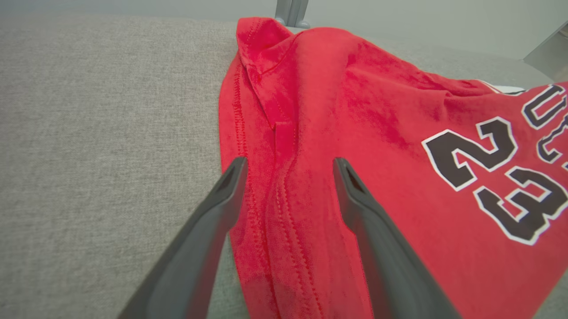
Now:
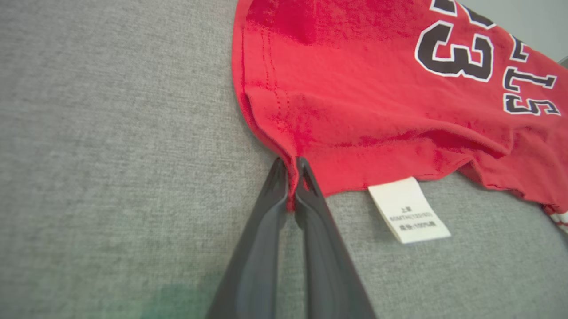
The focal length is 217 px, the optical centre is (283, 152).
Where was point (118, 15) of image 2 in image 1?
[110, 161]
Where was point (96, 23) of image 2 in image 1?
[91, 180]
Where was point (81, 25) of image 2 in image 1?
[78, 186]
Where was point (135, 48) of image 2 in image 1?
[131, 199]
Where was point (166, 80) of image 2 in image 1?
[165, 229]
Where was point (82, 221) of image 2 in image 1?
out of view
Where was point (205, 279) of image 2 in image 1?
out of view
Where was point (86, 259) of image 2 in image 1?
out of view
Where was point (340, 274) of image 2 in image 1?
on the gripper
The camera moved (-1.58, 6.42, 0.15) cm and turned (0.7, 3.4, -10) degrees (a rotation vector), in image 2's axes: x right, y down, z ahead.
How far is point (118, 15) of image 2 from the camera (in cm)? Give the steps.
Match in image 1: (110, 161)
Lens distortion: too large to triangulate
Depth by eye ≈ 11.4 cm
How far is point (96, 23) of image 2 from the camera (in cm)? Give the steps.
Match in image 1: (91, 180)
Lens distortion: too large to triangulate
Depth by eye ≈ 10.6 cm
